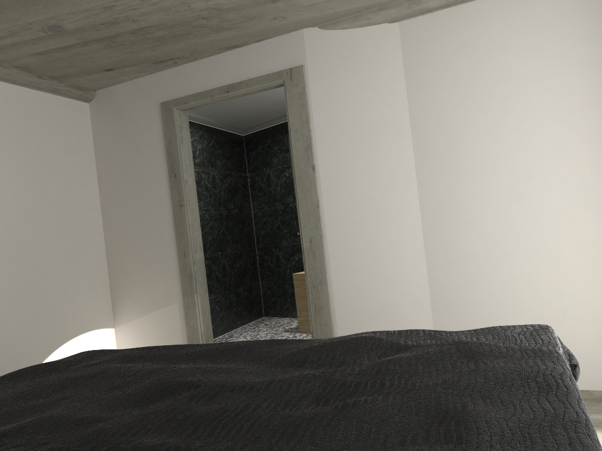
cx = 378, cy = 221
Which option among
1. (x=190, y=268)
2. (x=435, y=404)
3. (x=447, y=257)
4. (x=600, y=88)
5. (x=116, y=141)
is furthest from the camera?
(x=116, y=141)

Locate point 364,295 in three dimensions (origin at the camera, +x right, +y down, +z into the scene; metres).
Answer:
(-0.10, 0.56, 3.88)

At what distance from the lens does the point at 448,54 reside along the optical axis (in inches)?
143

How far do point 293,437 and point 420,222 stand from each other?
2.71 m

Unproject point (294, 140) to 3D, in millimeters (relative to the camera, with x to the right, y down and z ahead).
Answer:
(-648, -632, 4004)

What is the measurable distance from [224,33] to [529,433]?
367 centimetres

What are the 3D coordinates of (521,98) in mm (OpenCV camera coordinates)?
(960, -827, 3442)

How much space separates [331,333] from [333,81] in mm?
1931

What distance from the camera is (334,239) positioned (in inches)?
155

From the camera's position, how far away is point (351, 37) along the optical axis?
12.7 feet

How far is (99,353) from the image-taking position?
2403 mm

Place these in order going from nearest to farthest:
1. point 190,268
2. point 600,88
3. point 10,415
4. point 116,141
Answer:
point 10,415, point 600,88, point 190,268, point 116,141

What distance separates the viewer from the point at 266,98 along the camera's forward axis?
19.7ft

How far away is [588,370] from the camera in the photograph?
3.35 metres

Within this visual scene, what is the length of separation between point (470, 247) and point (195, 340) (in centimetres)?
257

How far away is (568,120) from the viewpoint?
10.9 ft

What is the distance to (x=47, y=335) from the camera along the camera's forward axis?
422 centimetres

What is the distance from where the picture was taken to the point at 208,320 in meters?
4.60

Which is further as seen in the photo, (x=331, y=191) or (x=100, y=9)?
(x=331, y=191)

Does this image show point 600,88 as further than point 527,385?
Yes

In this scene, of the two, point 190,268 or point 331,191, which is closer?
point 331,191

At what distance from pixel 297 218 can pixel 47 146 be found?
3316 millimetres

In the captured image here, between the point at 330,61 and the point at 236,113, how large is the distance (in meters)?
3.01
